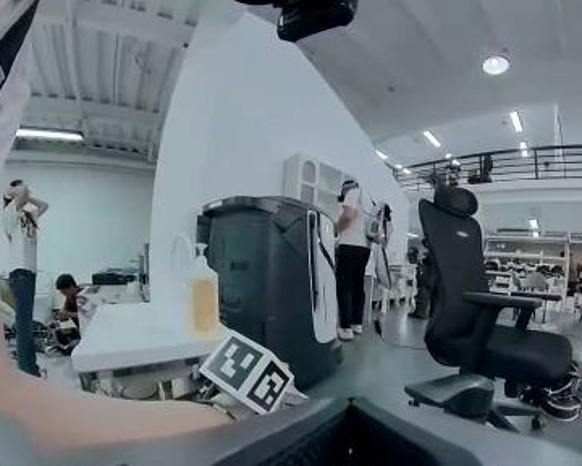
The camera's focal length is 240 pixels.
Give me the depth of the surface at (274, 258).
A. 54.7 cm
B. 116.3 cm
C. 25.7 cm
B
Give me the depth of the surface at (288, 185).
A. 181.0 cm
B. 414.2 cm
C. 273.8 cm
C
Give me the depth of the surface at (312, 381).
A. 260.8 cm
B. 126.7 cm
B
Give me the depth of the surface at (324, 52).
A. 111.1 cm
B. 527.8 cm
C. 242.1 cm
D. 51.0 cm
B
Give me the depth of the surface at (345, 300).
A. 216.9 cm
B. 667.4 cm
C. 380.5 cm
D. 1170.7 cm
A
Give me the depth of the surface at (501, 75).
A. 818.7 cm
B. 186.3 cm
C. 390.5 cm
C
